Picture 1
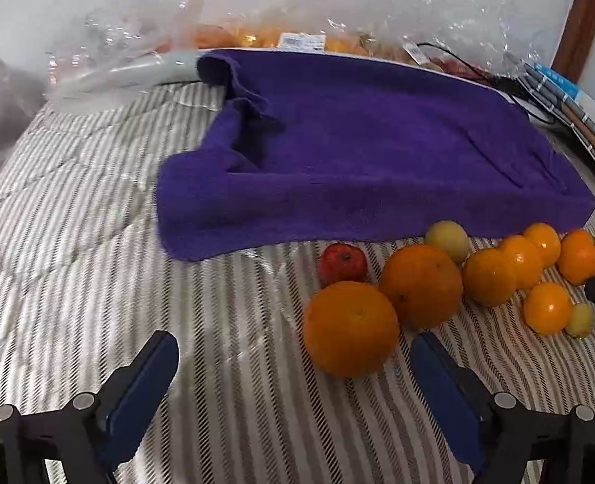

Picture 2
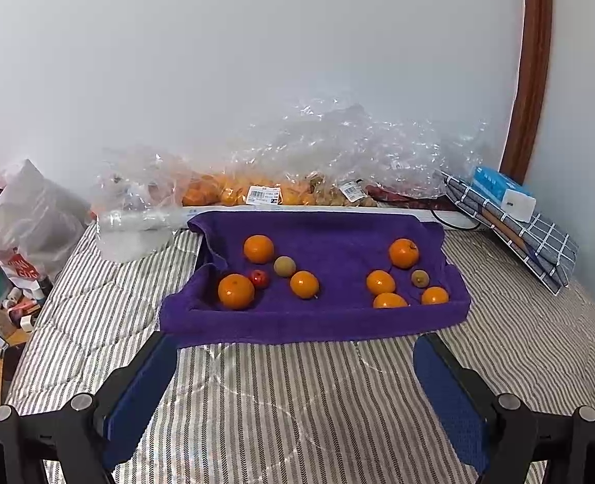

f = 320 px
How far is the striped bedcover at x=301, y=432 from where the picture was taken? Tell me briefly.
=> 9 inches from the camera.
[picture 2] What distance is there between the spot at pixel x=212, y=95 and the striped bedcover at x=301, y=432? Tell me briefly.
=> Estimated: 22 inches.
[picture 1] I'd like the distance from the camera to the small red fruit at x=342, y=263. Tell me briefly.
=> It's 6 inches away.
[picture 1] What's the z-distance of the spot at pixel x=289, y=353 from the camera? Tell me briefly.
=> Approximately 5 inches.
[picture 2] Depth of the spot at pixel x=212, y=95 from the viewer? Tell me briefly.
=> Maybe 21 inches.
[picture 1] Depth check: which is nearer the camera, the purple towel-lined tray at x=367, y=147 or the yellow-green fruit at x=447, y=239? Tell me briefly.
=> The yellow-green fruit is the nearer one.
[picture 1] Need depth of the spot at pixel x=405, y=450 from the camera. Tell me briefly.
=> 4 inches from the camera.
